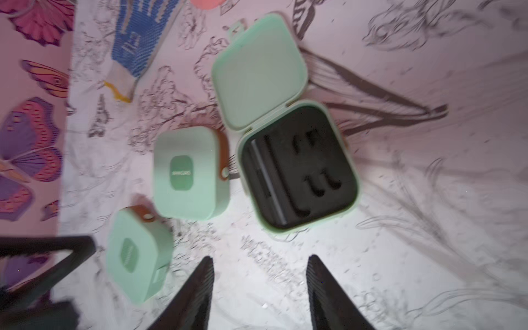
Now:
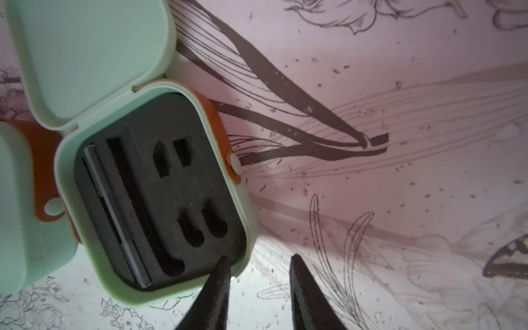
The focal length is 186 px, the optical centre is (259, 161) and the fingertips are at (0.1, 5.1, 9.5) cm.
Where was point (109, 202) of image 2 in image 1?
[265, 172]
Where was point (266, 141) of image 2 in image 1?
[357, 120]
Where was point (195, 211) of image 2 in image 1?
[318, 173]
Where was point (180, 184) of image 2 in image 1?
[308, 158]
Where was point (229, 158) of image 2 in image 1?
[345, 138]
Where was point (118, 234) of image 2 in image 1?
[269, 191]
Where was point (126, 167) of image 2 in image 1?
[273, 151]
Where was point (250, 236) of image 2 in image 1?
[359, 188]
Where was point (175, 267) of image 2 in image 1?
[303, 211]
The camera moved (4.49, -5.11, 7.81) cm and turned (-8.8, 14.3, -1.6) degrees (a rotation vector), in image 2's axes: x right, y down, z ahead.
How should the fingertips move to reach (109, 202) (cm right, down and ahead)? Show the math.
Same point in image 1: (265, 172)
Lens distortion: small
Without the rotation = (265, 172) rotated by (8.8, -14.3, 1.6) degrees = (218, 143)
Disparity in x = 218 - 109 = 109 px
Pixels from centre = 218 - 259 = -41 px
Depth = (focal length * move right - pixels from centre * move ahead) / disparity = (186 * 4.49 - (-41) * 7.81) / 109 = (835.14 - (-320.21)) / 109 = 1155.35 / 109 = 10.6 cm
Right of the camera = (x - centre x) * depth / focal length = (109 - 259) * 10.6 / 186 = -8.5 cm
Down from the camera = (y - centre y) * depth / focal length = (202 - 161) * 10.6 / 186 = 2.3 cm
Offset = (right, down, depth) - fingertips = (-8.5, 2.3, 10.6) - (0.1, 5.1, 9.5) = (-8.6, -2.8, 1.1) cm
Would the fingertips close on that exact spot? no
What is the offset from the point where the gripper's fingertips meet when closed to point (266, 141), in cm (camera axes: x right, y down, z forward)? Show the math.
Same point in image 1: (357, 120)
Lens distortion: small, but non-square pixels can throw off triangulation
Estimated depth: about 10.9 cm
Right of the camera = (x - centre x) * depth / focal length = (266 - 259) * 10.9 / 186 = 0.4 cm
Down from the camera = (y - centre y) * depth / focal length = (141 - 161) * 10.9 / 186 = -1.2 cm
Offset = (right, down, depth) - fingertips = (0.4, -1.2, 10.9) - (0.1, 5.1, 9.5) = (0.3, -6.3, 1.4) cm
Would the fingertips close on that exact spot? no
